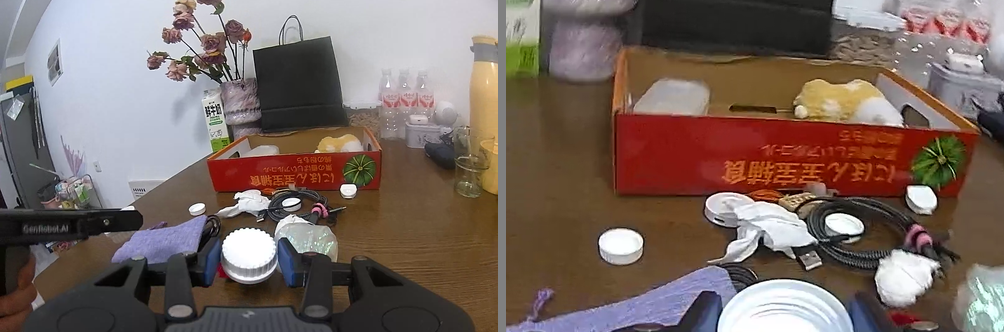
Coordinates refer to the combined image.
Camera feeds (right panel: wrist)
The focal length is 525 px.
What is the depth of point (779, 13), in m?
0.684
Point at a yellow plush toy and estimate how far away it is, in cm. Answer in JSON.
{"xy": [849, 99], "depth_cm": 58.8}
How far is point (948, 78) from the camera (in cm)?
75.9
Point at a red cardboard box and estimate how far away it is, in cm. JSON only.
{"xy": [793, 155], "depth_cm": 42.9}
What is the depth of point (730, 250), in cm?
33.8
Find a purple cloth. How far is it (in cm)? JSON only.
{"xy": [664, 305], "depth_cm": 27.3}
